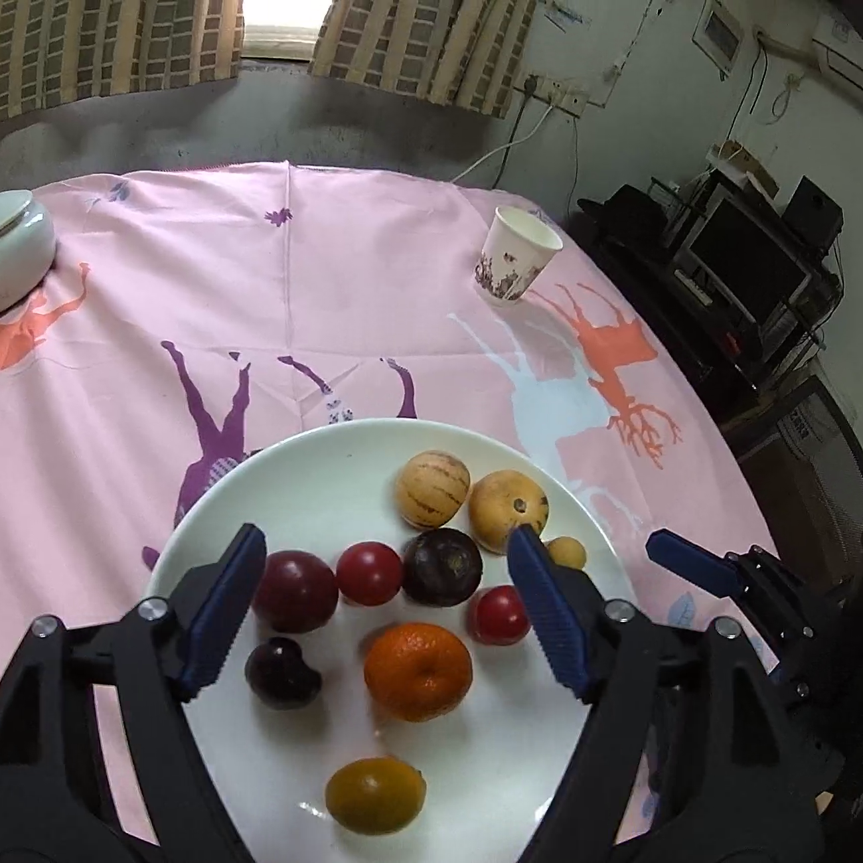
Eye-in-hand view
Work out how far the red cherry-like fruit at column 497, row 619 is from the camera's viewpoint. [metres]
Answer: 0.171
Does the yellow-orange fruit at column 435, row 480 fit in 0.07 metres of space side to side?
Answer: yep
